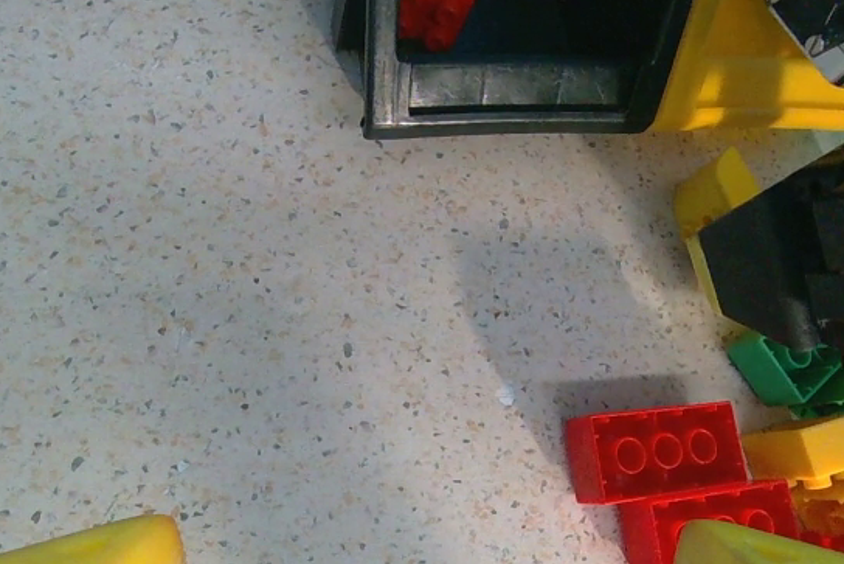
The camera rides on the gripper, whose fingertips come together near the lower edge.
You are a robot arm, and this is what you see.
Gripper-to-yellow bin at pixel (x=740, y=73) alignment offset, please. (in cm)
Answer: right: 12.7 cm; up: 5.5 cm
How far to the side of the end effector does the green lego at pixel (x=782, y=376) lie, in cm?
Answer: right: 14.4 cm
Can you confirm the yellow brick at pixel (x=810, y=451) lies to the right of the end effector? True or false?
Answer: true
How far forward is the yellow bin at pixel (x=740, y=73), measured from the fingertips along where the gripper points, in cm?
Answer: approx. 20.1 cm
Determine if the end effector, advanced 30 cm along its pointing direction, would still be short of the yellow brick at pixel (x=810, y=451). True or false?
Answer: false
